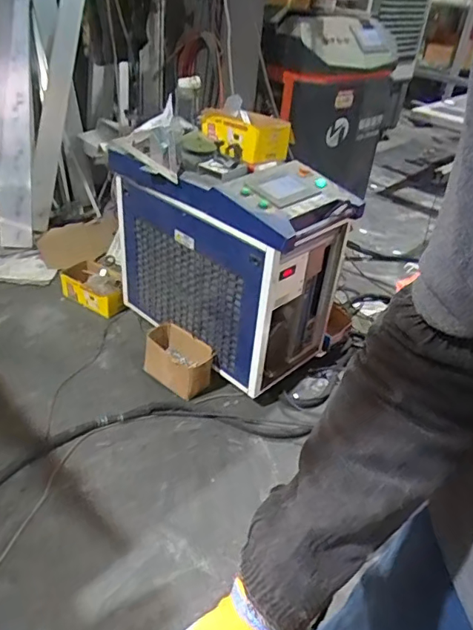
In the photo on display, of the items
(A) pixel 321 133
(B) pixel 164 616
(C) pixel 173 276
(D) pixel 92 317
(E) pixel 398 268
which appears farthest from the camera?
(E) pixel 398 268

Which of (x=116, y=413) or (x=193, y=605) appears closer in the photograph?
(x=193, y=605)

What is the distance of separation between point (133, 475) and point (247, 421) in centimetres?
40.8

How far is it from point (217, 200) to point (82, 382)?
2.635 feet

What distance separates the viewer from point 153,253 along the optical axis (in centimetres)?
183.0

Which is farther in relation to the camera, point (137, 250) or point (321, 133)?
point (321, 133)

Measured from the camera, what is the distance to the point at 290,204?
4.895 feet

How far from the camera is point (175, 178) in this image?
5.216 feet

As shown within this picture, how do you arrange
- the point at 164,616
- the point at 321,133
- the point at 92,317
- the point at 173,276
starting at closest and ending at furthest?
the point at 164,616, the point at 173,276, the point at 92,317, the point at 321,133

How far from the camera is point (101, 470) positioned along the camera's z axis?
1.508m

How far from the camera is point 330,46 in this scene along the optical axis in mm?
2308

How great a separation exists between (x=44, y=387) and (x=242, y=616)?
1.505m

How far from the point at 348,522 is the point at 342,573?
1.66 inches

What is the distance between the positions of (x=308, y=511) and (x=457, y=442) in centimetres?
12.7

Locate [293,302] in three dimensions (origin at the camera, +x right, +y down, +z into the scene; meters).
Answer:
(0.185, -0.042, 1.656)

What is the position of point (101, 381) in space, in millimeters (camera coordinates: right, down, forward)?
(-478, 234, 1789)

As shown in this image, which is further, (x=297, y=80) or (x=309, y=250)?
(x=297, y=80)

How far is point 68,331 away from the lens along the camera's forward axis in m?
2.013

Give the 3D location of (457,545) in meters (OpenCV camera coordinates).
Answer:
(0.212, 0.220, 0.485)

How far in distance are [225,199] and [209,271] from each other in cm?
25.6

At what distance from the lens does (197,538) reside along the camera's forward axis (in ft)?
4.428

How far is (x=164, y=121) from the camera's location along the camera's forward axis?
195.0 cm

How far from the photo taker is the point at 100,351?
193.3 centimetres
